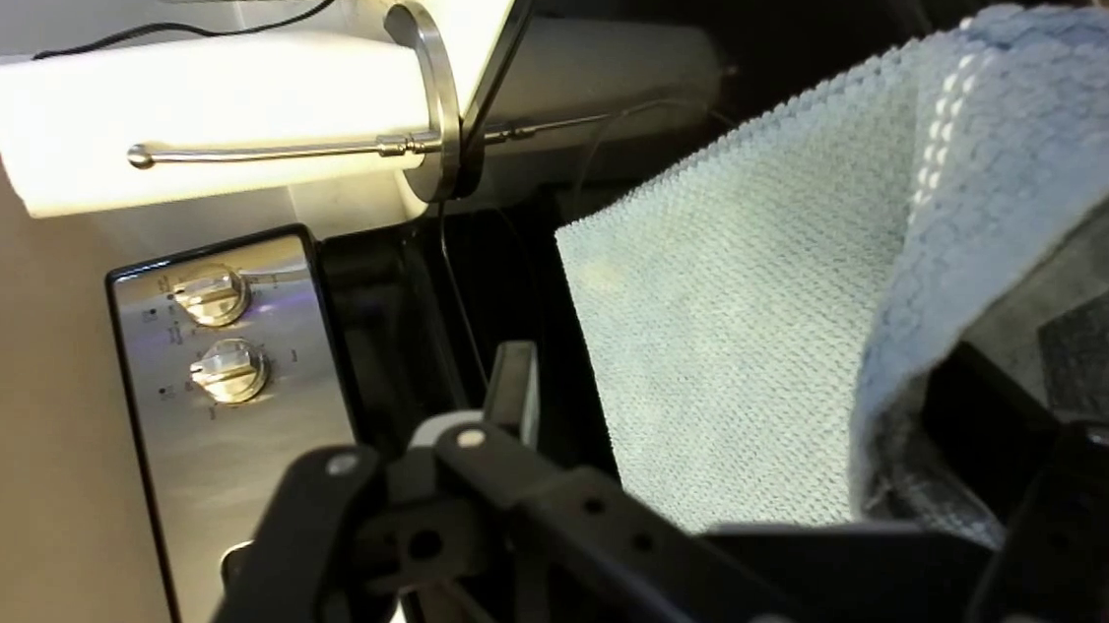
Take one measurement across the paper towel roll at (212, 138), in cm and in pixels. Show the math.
Actual span ≈ 11.5 cm
Endpoints: (199, 40), (220, 193)
Apparent span = √((220 - 199)² + (193 - 40)²) = 154 px
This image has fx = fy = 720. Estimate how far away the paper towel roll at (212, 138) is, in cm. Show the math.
Depth = focal length · actual span / apparent span = 720 · 11.5 / 154 = 53.8 cm
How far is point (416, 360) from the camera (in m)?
0.686
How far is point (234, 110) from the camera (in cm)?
52.0
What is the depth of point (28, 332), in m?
0.626
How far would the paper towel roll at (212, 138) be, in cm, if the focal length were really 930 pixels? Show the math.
Depth = focal length · actual span / apparent span = 930 · 11.5 / 154 = 69.4 cm
